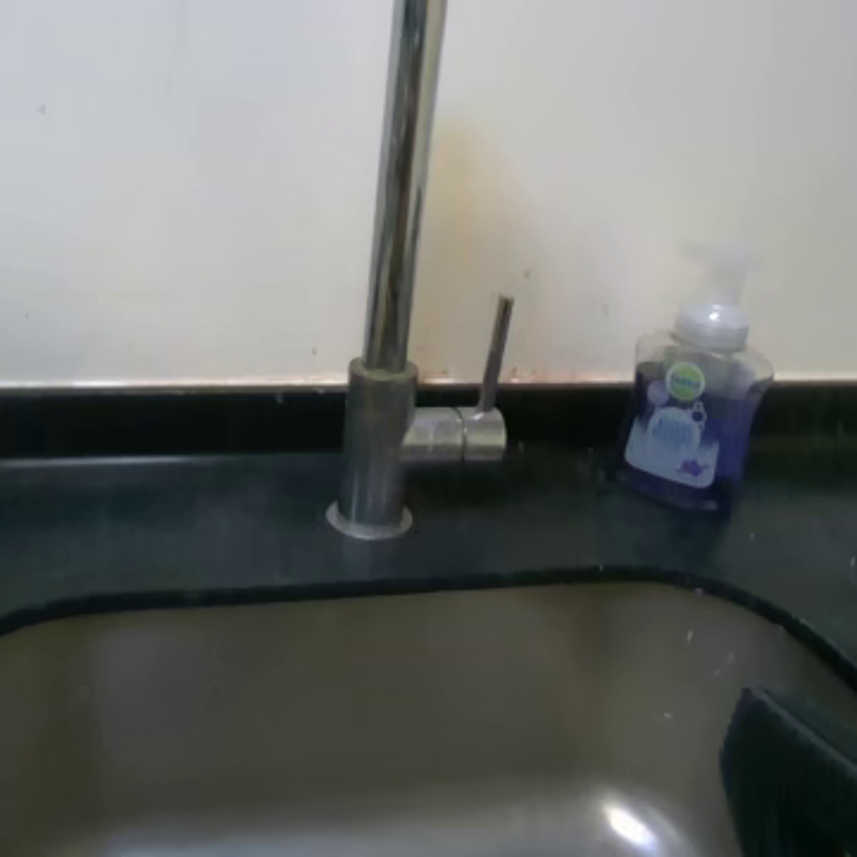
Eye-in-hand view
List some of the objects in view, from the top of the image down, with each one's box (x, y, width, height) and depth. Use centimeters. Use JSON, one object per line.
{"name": "metal faucet", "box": [326, 0, 186, 540], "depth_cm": 41.7}
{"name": "clear plastic container", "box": [614, 248, 160, 264], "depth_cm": 47.3}

